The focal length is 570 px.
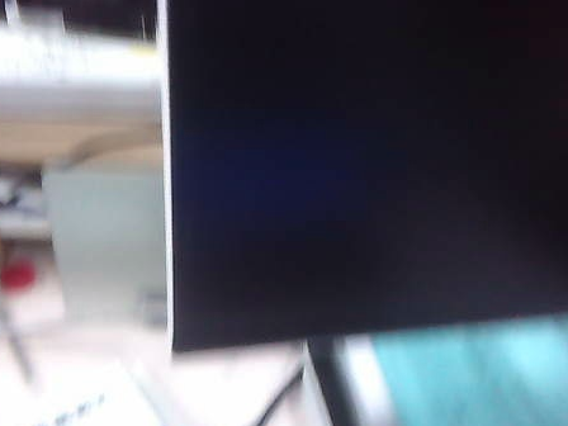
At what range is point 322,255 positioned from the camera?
267 millimetres

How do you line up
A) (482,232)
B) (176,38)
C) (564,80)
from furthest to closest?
1. (482,232)
2. (564,80)
3. (176,38)

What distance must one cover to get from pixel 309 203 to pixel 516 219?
10.3 cm

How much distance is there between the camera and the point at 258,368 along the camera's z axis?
510 millimetres

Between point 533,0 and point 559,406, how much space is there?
0.29m

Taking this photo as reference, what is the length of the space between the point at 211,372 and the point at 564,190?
33.5 centimetres

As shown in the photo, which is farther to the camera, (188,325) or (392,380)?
(392,380)

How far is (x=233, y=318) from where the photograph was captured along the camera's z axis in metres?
0.28

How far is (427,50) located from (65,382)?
1.328 ft

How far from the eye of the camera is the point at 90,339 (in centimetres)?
51.6

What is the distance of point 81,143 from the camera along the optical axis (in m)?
0.51

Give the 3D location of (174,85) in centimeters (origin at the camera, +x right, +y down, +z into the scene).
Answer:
(-3.9, -4.5, 20.2)

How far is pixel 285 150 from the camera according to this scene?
0.23m

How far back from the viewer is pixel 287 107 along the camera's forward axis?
0.22 m

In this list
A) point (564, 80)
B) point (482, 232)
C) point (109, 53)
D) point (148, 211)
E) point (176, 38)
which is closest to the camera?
point (176, 38)

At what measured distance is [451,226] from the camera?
0.890ft

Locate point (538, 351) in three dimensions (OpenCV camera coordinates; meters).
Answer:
(0.183, 0.100, 0.425)

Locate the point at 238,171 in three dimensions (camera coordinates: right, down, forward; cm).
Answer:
(-1.8, -1.6, 22.9)

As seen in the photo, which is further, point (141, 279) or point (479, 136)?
point (141, 279)

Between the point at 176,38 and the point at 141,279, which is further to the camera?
the point at 141,279

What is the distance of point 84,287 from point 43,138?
140 mm

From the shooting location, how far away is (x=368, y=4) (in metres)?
0.20

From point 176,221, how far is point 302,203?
54mm
